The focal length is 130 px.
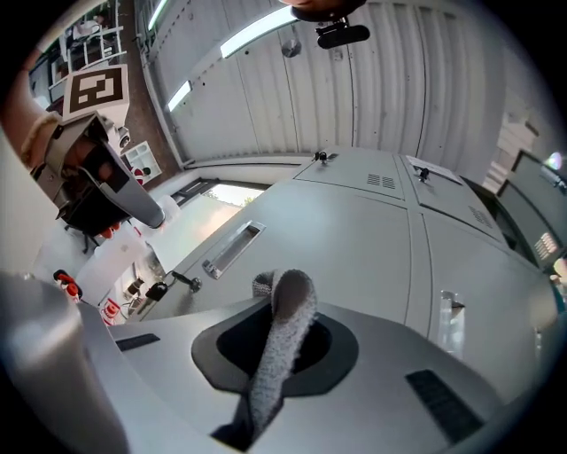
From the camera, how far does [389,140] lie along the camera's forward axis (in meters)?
1.115

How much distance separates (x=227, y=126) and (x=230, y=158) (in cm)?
62.7

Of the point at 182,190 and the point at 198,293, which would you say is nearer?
the point at 198,293

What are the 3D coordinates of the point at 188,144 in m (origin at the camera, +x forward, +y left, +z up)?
(3.004, 2.730, 2.422)

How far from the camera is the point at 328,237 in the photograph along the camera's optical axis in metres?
0.177

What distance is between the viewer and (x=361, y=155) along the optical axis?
42.0 centimetres

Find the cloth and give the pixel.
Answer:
(286, 330)

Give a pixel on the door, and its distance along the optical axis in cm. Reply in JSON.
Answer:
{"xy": [354, 238], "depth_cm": 16.7}

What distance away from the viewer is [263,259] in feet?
0.552

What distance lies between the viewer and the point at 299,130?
1.578 meters

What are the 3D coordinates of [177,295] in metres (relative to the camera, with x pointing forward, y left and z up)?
(0.140, 0.141, -0.090)

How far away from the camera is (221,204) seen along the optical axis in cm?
198.0

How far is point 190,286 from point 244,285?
0.254 ft

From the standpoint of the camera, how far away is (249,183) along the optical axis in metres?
2.395

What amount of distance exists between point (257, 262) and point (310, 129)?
1918 mm

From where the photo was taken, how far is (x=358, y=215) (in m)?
0.199

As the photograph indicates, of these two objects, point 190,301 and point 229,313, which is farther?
point 190,301

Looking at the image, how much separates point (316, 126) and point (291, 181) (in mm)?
1667

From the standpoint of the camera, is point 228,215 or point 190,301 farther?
point 228,215
